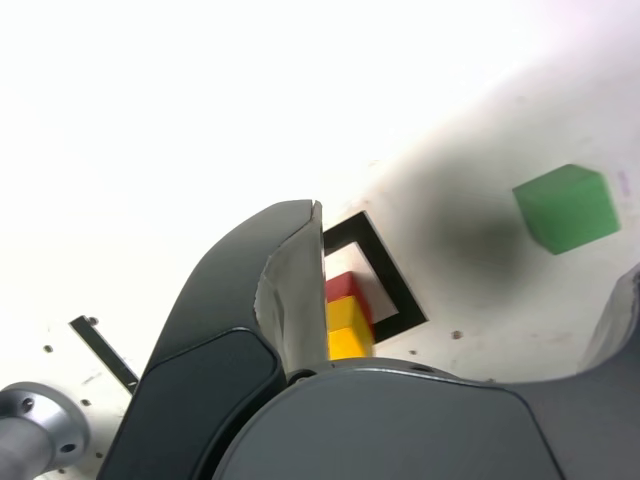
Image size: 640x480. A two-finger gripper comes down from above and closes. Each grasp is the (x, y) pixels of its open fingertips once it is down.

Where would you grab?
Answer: [[522, 257], [585, 144]]

